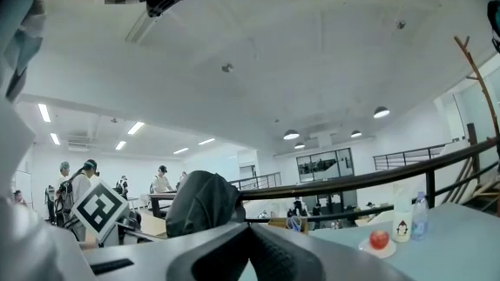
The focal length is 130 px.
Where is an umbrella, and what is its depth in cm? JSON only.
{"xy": [203, 203], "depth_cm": 19.4}
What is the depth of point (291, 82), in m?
3.158
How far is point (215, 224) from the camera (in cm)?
18.9
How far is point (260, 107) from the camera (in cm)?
404.8
